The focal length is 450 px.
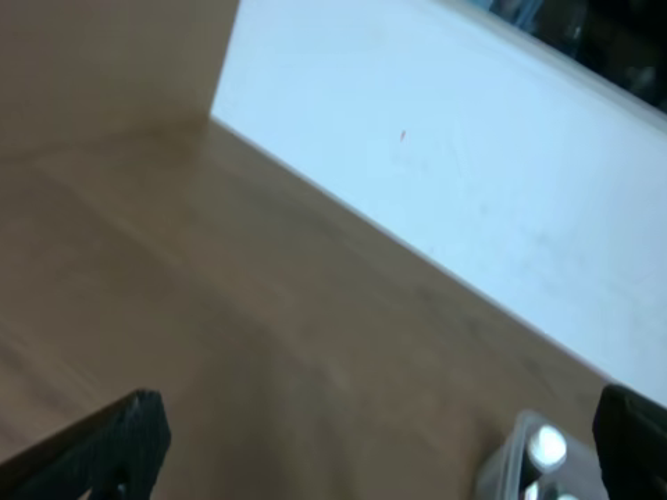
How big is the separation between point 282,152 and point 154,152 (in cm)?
21.3

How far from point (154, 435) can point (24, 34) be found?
0.600 meters

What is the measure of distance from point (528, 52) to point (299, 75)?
1.180ft

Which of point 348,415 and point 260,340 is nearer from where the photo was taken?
point 348,415

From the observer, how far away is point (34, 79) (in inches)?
22.30

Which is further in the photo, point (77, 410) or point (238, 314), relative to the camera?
point (238, 314)

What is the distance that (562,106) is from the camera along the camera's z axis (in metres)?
0.598

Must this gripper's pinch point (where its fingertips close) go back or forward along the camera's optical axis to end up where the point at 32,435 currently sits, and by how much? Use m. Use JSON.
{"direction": "forward", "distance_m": 0.272}

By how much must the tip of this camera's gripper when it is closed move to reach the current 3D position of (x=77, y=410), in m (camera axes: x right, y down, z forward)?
(-0.221, 0.100, 0.298)

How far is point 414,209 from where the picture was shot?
755mm

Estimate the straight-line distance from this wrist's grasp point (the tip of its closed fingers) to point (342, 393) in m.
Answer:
0.429

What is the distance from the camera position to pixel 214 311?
53.1 centimetres

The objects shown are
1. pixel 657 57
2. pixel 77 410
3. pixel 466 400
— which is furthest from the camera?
pixel 657 57

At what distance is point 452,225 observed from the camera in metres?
0.738

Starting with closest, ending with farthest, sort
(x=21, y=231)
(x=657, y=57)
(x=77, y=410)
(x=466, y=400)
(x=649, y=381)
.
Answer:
(x=77, y=410), (x=21, y=231), (x=466, y=400), (x=657, y=57), (x=649, y=381)

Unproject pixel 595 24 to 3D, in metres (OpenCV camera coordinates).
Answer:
(0.397, -0.343, 0.649)

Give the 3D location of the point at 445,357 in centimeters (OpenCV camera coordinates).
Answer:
(15.5, 14.9, 61.3)

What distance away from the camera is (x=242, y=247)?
2.088ft

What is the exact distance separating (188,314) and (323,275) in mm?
205

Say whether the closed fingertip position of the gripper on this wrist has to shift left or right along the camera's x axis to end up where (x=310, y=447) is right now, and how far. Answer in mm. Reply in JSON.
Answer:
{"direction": "left", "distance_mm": 29}

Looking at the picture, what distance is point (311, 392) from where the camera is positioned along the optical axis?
0.492 metres

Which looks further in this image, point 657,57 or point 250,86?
point 250,86

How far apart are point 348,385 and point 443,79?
45.3 cm

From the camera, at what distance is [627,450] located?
0.259 ft

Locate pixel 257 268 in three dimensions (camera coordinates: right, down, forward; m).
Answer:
(-0.100, 0.025, 0.616)

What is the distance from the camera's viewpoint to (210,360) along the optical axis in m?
0.479

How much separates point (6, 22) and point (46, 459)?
60.4 cm
